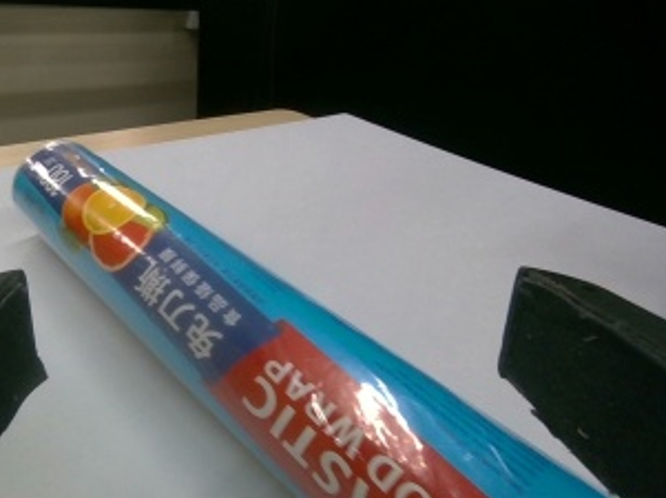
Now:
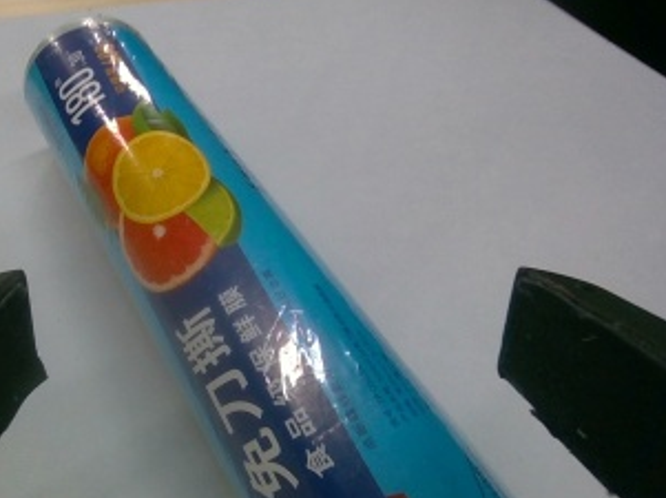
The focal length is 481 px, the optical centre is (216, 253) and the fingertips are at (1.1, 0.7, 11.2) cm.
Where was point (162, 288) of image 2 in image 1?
[121, 266]
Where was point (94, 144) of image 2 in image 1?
[67, 203]
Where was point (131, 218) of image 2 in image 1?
[97, 233]
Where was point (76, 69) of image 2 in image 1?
[50, 167]
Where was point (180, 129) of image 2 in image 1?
[124, 183]
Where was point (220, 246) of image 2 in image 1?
[156, 231]
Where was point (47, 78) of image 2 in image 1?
[30, 177]
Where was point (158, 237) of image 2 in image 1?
[116, 236]
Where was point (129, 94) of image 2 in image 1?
[88, 172]
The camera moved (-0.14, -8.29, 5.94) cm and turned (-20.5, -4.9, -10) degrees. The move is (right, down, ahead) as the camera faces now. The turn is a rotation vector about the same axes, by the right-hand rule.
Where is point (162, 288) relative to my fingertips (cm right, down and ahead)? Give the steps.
Match in image 1: (121, 266)
Lens distortion: small
Corrected for the turn = (121, 266) rotated by (20.5, 4.9, 10) degrees = (174, 75)
Shift in y = 75 - 288 = -213 px
Pixels from centre = 75 - 253 = -178 px
Depth = (focal length * move down - pixels from centre * move ahead) / shift = (481 * (-8.29) - (-178) * 5.94) / (-213) = (-3987.49 - (-1057.32)) / (-213) = -2930.17 / (-213) = 13.8 cm
Right of the camera = (x - centre x) * depth / focal length = (162 - 216) * 13.8 / 481 = -1.5 cm
Down from the camera = (y - centre y) * depth / focal length = (288 - 253) * 13.8 / 481 = 1.0 cm
Offset = (right, down, depth) - fingertips = (-1.5, 1.0, 13.8) - (1.1, 0.7, 11.2) = (-2.6, 0.3, 2.6) cm
Would closing now pinch that exact spot? no
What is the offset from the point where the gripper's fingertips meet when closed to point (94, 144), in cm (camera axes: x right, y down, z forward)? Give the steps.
Match in image 1: (67, 203)
Lens distortion: small
Corrected for the turn = (67, 203) rotated by (20.5, 4.9, 10) degrees = (124, -7)
Shift in y = -7 - 144 = -151 px
Pixels from centre = -7 - 253 = -260 px
Depth = (focal length * move down - pixels from centre * move ahead) / shift = (481 * (-8.29) - (-260) * 5.94) / (-151) = (-3987.49 - (-1544.4)) / (-151) = -2443.09 / (-151) = 16.2 cm
Right of the camera = (x - centre x) * depth / focal length = (94 - 216) * 16.2 / 481 = -4.1 cm
Down from the camera = (y - centre y) * depth / focal length = (144 - 253) * 16.2 / 481 = -3.7 cm
Offset = (right, down, depth) - fingertips = (-4.1, -3.7, 16.2) - (1.1, 0.7, 11.2) = (-5.2, -4.4, 5.0) cm
Would closing now pinch that exact spot? no
